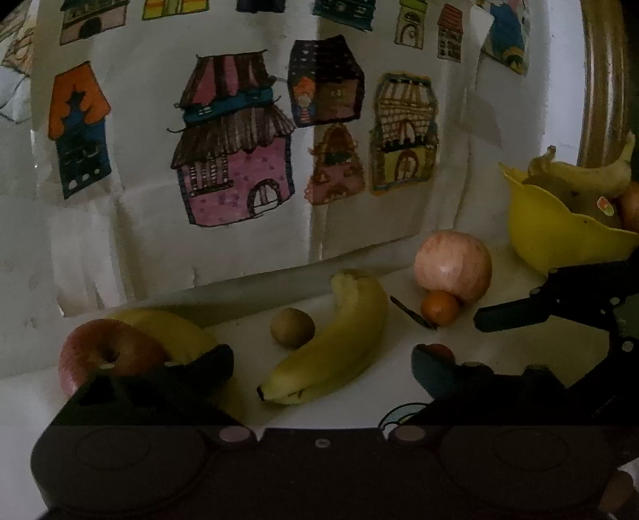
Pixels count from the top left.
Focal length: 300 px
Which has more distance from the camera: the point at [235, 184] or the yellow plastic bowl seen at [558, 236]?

yellow plastic bowl seen at [558, 236]

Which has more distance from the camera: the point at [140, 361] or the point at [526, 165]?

point at [526, 165]

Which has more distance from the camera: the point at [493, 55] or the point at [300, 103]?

point at [493, 55]

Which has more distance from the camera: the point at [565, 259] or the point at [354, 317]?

point at [565, 259]

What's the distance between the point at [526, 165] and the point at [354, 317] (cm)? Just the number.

37.1

